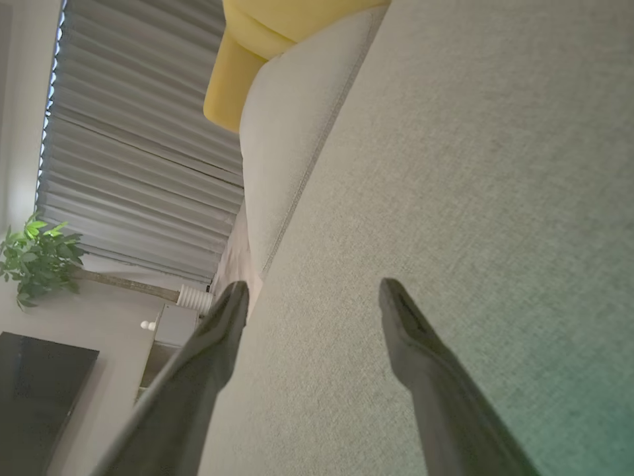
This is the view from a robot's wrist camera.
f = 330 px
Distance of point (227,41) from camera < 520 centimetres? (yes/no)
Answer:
Yes
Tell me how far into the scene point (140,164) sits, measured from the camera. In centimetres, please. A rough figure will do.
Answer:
349 centimetres from the camera.
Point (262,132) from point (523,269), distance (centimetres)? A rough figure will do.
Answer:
Approximately 97 centimetres.
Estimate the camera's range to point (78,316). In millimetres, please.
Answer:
Around 2886 millimetres.
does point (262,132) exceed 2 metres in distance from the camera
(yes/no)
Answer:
No
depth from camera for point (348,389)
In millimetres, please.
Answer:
The camera is 184 millimetres from point (348,389).
